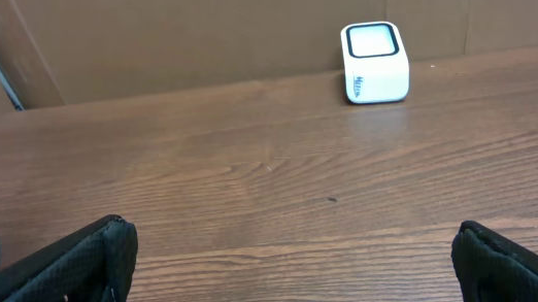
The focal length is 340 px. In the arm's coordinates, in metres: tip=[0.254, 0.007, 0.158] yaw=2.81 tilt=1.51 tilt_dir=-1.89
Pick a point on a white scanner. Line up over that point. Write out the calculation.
White scanner: pixel (376, 65)
Spot straight below the gripper: below the picture
Gap right in the picture ≈ 0.107 m
Gap up in the picture ≈ 0.383 m
Picture right, in the arm's axes = (cos(yaw), sin(yaw)) = (cos(2.81), sin(2.81)) = (-0.946, 0.326)
Picture up, in the arm's axes = (-sin(yaw), cos(yaw)) = (-0.326, -0.946)
Move = gap right * picture right + gap up * picture up = 0.107 * (-0.946, 0.326) + 0.383 * (-0.326, -0.946) = (-0.226, -0.327) m
Target = tip + move = (0.254, 0.007) + (-0.226, -0.327) = (0.028, -0.320) m
Distance to move = sqrt((-0.226)^2 + (-0.327)^2) = 0.397 m
Lined up already (within 0.02 m)? 0.397 >= 0.02, so no
